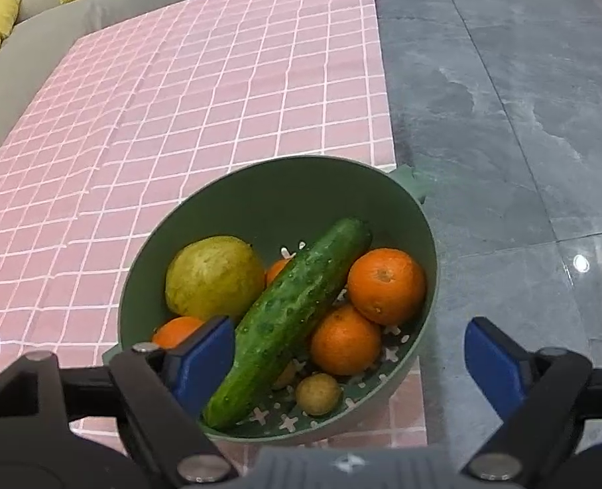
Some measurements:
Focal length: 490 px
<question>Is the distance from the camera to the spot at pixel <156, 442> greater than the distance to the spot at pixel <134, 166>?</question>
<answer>Nope.</answer>
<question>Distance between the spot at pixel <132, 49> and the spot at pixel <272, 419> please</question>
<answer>Approximately 69.9 cm.</answer>
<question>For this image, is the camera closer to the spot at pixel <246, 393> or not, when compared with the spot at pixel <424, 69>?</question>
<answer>Yep.</answer>
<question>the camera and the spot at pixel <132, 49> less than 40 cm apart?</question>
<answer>Nope.</answer>
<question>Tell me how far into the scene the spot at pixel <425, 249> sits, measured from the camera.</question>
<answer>Approximately 27.2 cm.</answer>
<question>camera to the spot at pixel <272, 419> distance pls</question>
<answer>Approximately 28.4 cm.</answer>
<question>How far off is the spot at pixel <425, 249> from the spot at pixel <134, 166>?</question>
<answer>Approximately 37.1 cm.</answer>
